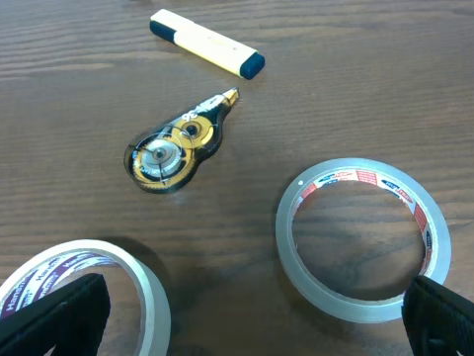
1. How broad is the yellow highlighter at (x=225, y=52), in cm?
Roughly 2.4 cm.
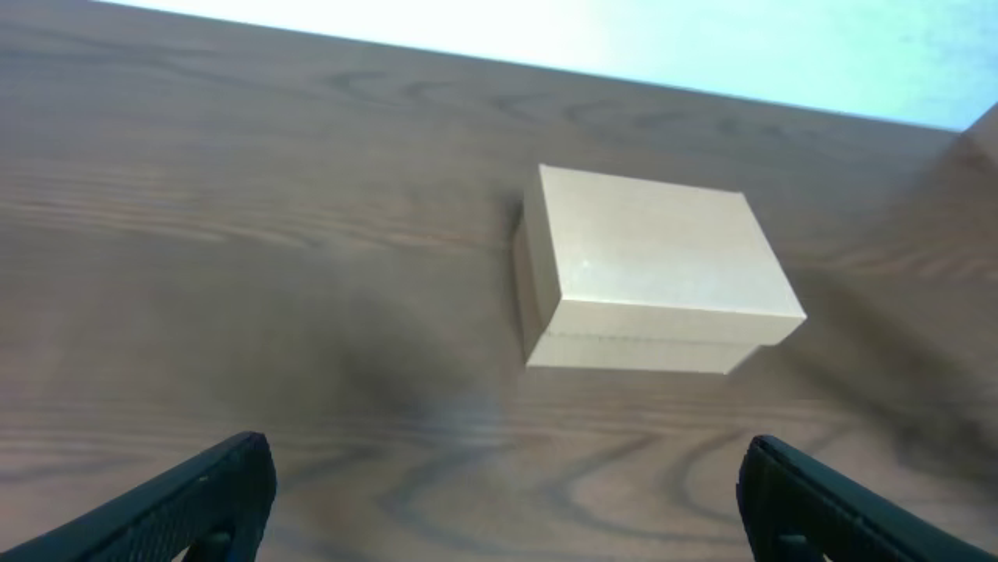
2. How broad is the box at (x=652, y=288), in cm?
Roughly 21.6 cm.
